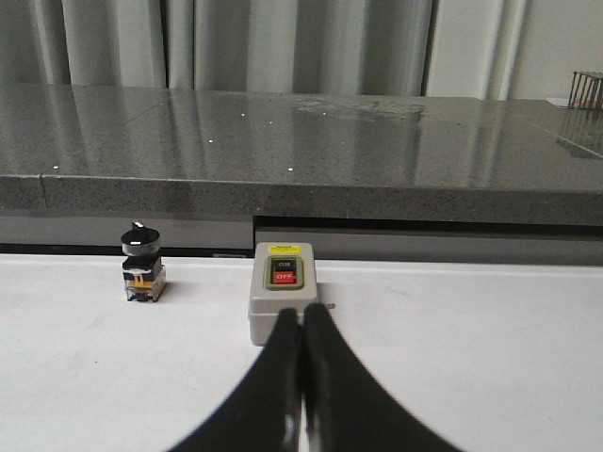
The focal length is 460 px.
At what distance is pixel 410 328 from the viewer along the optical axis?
43.1 centimetres

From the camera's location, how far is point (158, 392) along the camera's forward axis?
1.144ft

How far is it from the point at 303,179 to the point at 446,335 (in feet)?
0.715

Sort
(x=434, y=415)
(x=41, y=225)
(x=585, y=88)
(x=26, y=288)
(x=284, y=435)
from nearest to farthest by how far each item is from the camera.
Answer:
(x=284, y=435)
(x=434, y=415)
(x=26, y=288)
(x=41, y=225)
(x=585, y=88)

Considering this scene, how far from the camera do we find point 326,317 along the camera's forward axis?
105 millimetres

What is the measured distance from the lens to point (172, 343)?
1.311 feet

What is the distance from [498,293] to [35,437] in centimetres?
43.0

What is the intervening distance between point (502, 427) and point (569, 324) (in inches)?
6.62

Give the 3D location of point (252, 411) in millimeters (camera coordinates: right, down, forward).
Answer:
(-7, 30, 70)

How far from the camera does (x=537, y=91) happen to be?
3.619 feet

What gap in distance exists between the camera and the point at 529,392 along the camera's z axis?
36.1 centimetres

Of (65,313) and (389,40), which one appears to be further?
(389,40)

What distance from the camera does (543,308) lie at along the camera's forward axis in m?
0.469

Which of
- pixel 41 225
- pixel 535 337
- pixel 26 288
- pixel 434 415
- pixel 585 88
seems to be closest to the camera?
pixel 434 415

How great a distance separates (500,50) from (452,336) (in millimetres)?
867

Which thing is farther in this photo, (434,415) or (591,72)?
(591,72)

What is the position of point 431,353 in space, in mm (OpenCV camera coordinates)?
(114, 118, 399)

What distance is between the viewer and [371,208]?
0.509 metres

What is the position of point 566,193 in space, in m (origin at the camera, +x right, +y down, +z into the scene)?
(0.286, -0.023, 0.500)

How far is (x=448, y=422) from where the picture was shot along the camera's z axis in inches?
13.12

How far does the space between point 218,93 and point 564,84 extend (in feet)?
2.649

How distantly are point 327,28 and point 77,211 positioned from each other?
795mm

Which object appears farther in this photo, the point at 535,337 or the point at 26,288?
the point at 26,288
